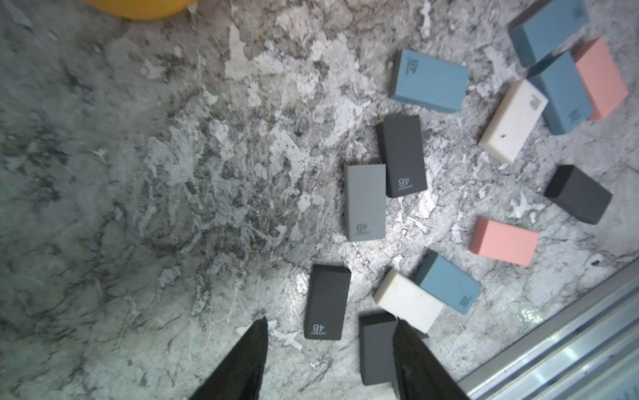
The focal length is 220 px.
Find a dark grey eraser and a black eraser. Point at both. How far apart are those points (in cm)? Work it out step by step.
Dark grey eraser: pixel (377, 347), depth ~ 8.1 cm
Black eraser: pixel (327, 301), depth ~ 14.1 cm
Difference across the image ~ 2.0 cm
Depth difference = 14.1 - 8.1 = 6.0 cm
Straight-line distance = sqrt(difference across the image**2 + depth difference**2) = sqrt(2.0**2 + 6.0**2) = 6.3 cm
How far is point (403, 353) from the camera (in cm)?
7.0
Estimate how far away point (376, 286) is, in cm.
15.6
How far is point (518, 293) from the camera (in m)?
0.176
